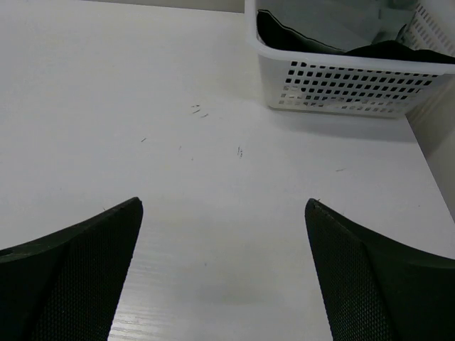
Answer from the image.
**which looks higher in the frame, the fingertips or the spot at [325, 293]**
the fingertips

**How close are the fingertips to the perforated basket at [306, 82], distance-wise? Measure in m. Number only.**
0.231

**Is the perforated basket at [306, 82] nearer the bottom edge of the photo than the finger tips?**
no

